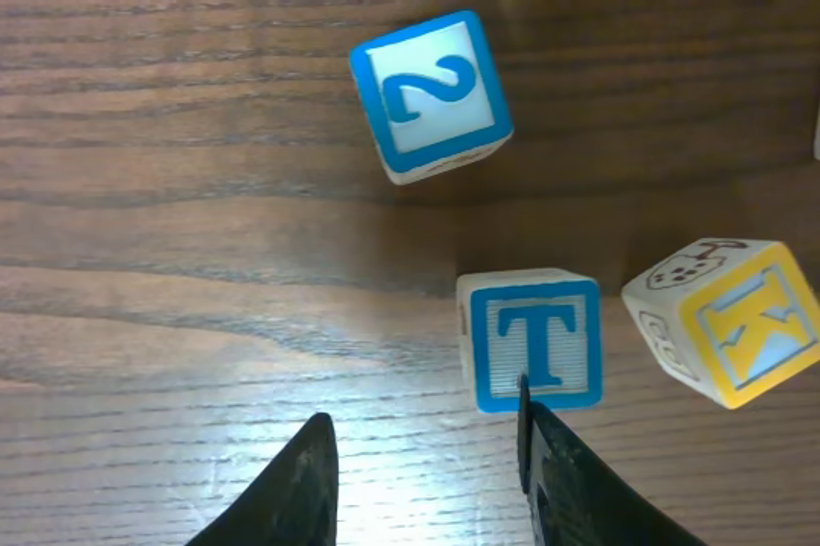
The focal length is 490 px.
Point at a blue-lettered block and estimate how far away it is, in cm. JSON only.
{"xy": [532, 308], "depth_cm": 11.2}
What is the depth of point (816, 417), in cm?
14.7
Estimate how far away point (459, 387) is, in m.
0.14
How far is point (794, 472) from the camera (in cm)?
14.9
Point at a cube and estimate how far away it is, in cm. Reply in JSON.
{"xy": [427, 81], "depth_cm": 10.8}
